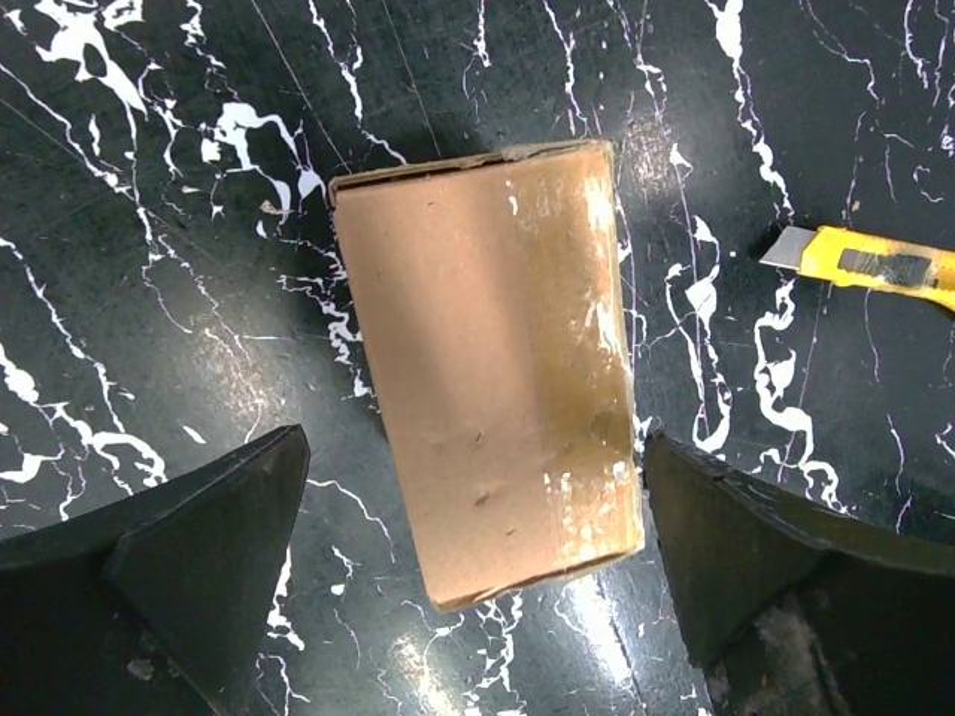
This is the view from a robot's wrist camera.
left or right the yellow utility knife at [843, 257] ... right
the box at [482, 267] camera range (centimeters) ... 13
